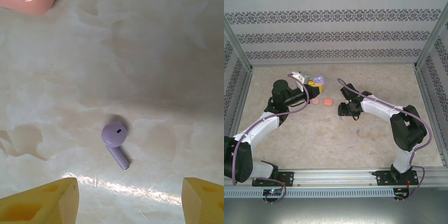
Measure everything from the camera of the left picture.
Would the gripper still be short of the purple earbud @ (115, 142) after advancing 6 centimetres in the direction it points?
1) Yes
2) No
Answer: 2
